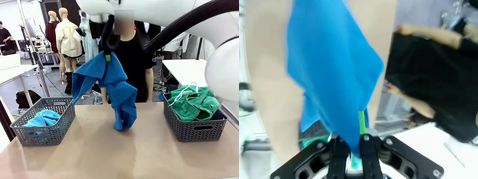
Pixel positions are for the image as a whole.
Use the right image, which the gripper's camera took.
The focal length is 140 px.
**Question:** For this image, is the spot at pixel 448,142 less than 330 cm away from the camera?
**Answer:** yes

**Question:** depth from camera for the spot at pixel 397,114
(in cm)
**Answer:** 213.5

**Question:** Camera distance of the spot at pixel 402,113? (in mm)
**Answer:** 2135

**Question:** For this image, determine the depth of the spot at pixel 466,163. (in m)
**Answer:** 1.189

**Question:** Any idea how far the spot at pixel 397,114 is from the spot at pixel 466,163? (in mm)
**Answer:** 1340

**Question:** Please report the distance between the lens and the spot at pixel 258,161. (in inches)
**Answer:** 54.8

